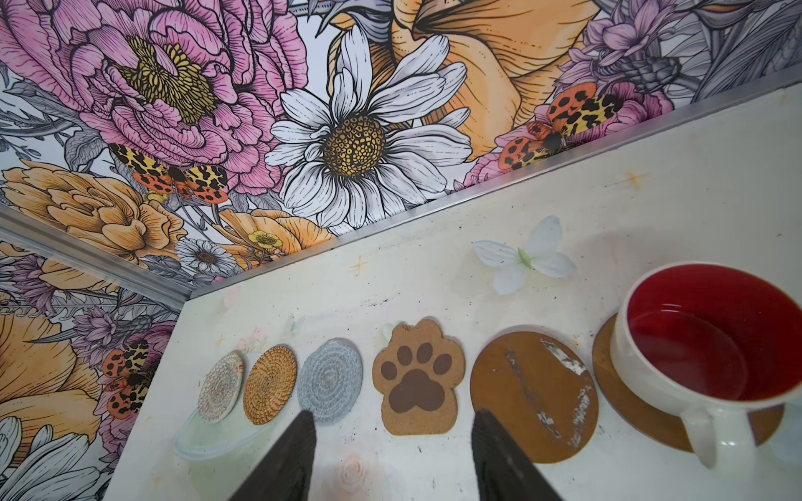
the grey woven round seen at (330,381) - width ... 4.1in
the red-inside cup seen at (714,322) distance from viewpoint ... 8.6in
greater camera distance (the red-lined white mug seen at (706,350), the grey woven round seen at (330,381)) ... The grey woven round
